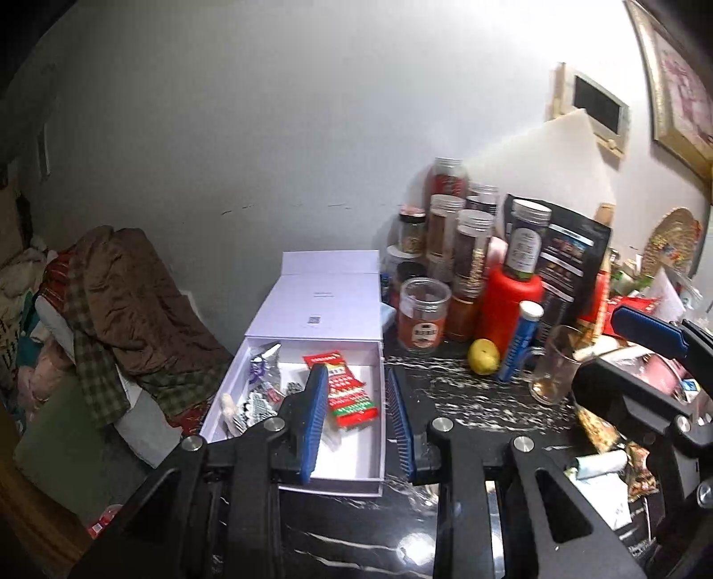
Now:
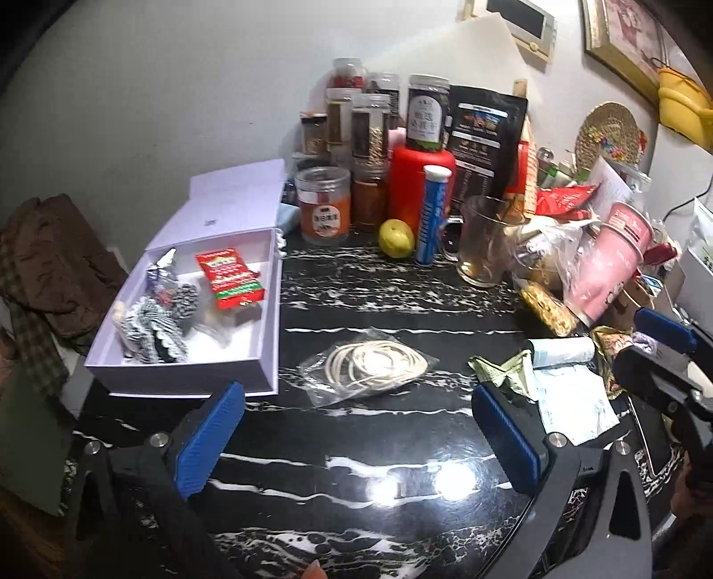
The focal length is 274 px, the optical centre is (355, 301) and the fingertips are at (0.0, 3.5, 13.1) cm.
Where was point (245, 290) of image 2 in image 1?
[360, 408]
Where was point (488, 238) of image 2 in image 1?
[561, 367]
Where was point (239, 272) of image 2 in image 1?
[352, 387]
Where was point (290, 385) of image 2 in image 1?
[392, 489]
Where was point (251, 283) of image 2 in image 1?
[364, 401]
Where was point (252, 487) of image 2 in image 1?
[354, 565]
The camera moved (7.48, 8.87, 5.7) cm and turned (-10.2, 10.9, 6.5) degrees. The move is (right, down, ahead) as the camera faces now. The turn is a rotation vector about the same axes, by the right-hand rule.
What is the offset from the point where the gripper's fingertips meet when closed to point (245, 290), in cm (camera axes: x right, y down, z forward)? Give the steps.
Same point in image 1: (360, 408)
Lens distortion: too large to triangulate
Depth ≈ 28.2 cm
Right of the camera ≈ -12.0 cm
Down from the camera ≈ -1.2 cm
Offset = (right, down, depth) - fingertips = (-12.0, -1.2, 28.2) - (0.0, 3.5, 13.1) = (-12.0, -4.7, 15.1) cm
Would closing now pinch that exact spot? no
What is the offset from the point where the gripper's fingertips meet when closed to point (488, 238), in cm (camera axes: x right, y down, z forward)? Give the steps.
Same point in image 1: (561, 367)
Lens distortion: too large to triangulate
Depth ≈ 30.7 cm
Right of the camera ≈ 16.7 cm
Down from the camera ≈ -7.9 cm
Offset = (right, down, depth) - fingertips = (16.7, -7.9, 30.7) - (0.0, 3.5, 13.1) = (16.7, -11.4, 17.6) cm
Would closing now pinch that exact spot? no
